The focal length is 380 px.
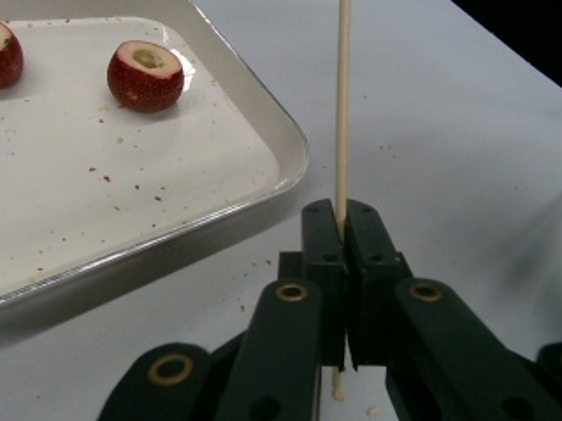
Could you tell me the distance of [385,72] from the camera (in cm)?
26.8

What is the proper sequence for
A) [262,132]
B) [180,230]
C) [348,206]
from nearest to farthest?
[348,206]
[180,230]
[262,132]

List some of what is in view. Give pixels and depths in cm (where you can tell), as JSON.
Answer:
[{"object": "white tray", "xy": [271, 144], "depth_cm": 18.3}, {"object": "wooden skewer", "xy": [343, 106]}]

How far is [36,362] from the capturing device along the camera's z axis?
4.35 inches

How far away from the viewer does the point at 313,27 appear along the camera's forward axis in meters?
0.275

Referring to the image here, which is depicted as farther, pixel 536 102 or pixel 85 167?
pixel 536 102

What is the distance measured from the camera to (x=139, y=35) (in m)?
0.204

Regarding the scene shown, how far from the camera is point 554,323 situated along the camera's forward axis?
176 mm

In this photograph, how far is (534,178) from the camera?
24.8cm

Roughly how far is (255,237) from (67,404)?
0.081 metres

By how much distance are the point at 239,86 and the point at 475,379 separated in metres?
0.173

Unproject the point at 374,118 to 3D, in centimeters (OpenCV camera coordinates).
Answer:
(5.8, -5.7, 23.2)

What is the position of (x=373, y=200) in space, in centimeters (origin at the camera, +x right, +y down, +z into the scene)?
(4.6, -0.5, 18.9)

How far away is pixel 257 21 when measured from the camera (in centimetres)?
25.5

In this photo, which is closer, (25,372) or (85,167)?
(25,372)

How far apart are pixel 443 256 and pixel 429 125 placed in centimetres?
10.4

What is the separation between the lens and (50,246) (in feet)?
0.417

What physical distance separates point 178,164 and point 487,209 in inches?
6.68
